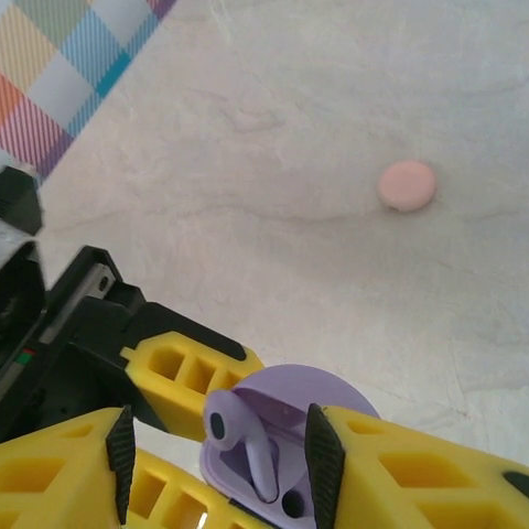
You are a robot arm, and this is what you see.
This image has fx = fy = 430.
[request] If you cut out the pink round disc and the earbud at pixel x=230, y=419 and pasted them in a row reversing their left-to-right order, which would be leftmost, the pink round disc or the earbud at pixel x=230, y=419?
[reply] the pink round disc
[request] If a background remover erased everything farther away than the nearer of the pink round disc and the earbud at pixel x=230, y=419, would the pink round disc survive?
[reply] no
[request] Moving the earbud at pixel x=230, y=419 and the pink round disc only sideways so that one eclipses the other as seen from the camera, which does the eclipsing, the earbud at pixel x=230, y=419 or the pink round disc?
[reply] the earbud
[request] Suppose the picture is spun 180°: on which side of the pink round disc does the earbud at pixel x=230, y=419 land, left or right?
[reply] right
